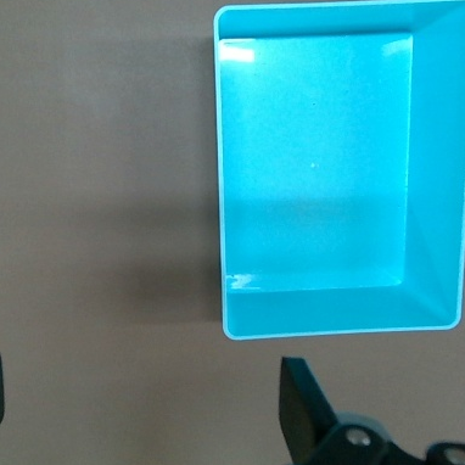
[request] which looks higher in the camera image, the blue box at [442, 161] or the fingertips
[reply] the blue box at [442, 161]
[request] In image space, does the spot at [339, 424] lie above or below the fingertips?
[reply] below
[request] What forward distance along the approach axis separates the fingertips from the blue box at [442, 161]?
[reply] 32.8 cm
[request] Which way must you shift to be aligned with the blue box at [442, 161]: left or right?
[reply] right
